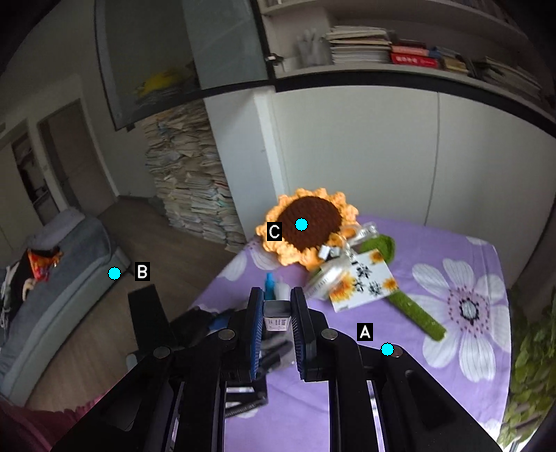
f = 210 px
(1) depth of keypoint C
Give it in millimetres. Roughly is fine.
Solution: Close to 389 mm.
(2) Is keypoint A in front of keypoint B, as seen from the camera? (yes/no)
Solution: Yes.
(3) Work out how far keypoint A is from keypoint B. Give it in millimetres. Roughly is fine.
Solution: ~1557 mm
